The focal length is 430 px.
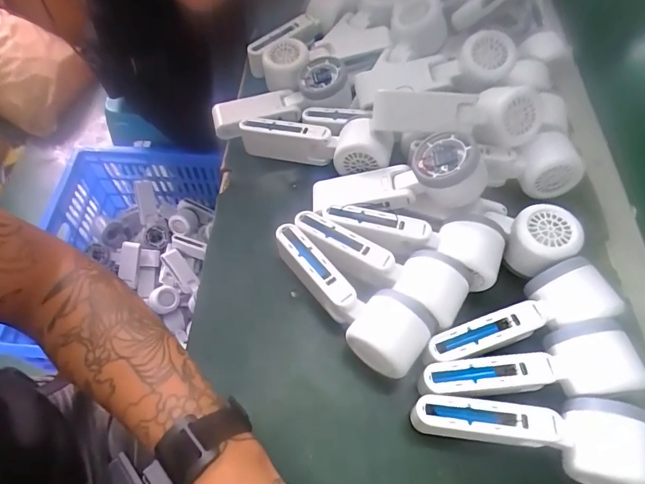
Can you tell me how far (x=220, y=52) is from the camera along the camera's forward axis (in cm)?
59.2

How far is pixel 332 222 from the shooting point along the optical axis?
0.41 meters

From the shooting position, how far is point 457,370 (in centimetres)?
34.8

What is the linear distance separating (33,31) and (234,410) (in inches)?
56.87

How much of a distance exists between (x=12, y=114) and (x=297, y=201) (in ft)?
4.61

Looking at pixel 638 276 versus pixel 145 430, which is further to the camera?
pixel 638 276

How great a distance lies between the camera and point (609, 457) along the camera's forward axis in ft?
1.00

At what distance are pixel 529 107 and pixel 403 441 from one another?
32.8cm

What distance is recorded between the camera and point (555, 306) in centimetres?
37.7

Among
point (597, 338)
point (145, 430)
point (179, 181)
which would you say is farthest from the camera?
point (179, 181)

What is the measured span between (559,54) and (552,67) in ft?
0.07

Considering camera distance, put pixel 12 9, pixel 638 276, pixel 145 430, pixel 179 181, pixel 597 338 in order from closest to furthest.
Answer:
pixel 145 430 → pixel 597 338 → pixel 638 276 → pixel 179 181 → pixel 12 9

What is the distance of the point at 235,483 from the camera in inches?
10.34

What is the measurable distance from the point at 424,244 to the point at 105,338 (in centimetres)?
28.1

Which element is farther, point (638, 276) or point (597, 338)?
point (638, 276)

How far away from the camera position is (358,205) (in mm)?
414

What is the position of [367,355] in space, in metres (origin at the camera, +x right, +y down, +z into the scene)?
(0.036, 0.094, 0.358)

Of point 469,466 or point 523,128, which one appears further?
point 523,128

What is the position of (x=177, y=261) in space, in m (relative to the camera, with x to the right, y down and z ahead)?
(-0.319, 0.043, 0.916)

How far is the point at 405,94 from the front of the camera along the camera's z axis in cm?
41.5

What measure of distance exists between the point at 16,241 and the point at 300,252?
0.23 metres

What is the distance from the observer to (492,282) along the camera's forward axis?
1.287 ft

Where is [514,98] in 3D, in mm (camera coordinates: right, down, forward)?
(179, -136, 417)
